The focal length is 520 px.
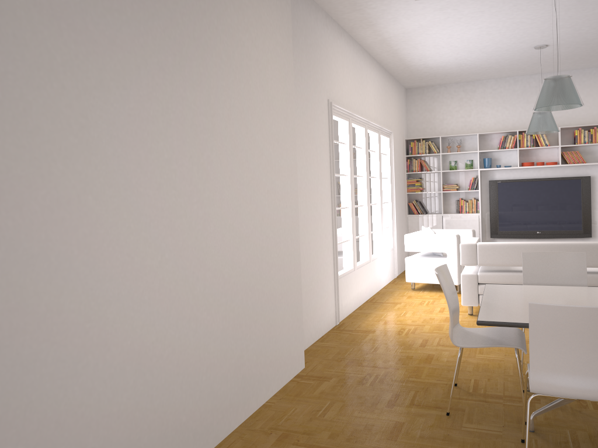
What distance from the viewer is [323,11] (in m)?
5.66

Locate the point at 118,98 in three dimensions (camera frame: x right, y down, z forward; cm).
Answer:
(-83, -53, 238)

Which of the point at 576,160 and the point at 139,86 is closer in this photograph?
the point at 139,86

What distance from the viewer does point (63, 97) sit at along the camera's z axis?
208 cm

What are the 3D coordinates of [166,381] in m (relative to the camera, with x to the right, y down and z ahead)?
(-0.68, 0.87, 2.66)

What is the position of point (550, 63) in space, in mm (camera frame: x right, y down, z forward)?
(4190, -2485, 8608)

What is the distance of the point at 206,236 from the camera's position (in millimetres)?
3041

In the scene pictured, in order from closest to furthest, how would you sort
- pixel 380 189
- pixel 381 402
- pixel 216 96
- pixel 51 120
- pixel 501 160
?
pixel 51 120 → pixel 216 96 → pixel 381 402 → pixel 380 189 → pixel 501 160

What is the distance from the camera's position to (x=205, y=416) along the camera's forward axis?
2987mm

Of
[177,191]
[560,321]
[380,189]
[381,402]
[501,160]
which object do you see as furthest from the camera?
[501,160]

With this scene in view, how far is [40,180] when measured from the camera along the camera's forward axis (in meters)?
1.97

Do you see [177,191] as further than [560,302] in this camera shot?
No

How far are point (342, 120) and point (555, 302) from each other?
11.9ft

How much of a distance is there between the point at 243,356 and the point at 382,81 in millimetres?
5964

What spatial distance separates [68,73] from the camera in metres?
2.11

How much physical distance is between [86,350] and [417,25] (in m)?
5.60

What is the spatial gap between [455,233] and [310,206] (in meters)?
3.83

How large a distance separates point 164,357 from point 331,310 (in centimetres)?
322

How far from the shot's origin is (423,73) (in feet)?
29.5

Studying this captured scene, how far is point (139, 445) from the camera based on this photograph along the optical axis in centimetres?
246

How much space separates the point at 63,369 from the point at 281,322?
6.93 feet

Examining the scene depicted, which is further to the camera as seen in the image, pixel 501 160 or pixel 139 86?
pixel 501 160

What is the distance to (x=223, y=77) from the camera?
3273 millimetres
